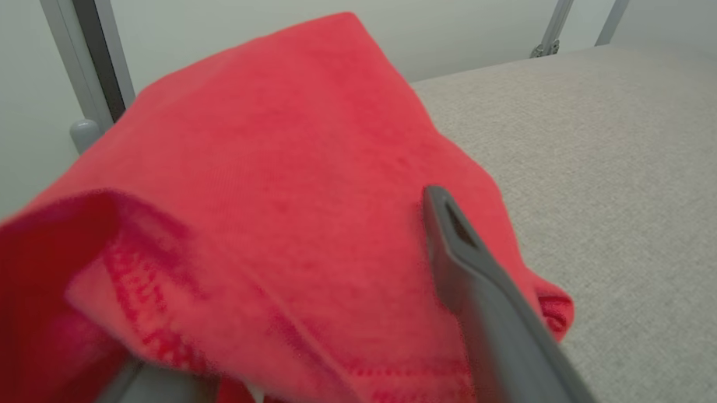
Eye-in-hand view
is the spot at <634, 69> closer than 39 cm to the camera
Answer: No
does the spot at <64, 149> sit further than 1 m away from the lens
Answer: No
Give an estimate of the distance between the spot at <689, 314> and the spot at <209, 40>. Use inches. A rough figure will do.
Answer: About 24 in apart.
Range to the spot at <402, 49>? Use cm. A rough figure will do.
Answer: 77 cm or so.
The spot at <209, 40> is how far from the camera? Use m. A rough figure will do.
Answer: I'd say 0.55 m.
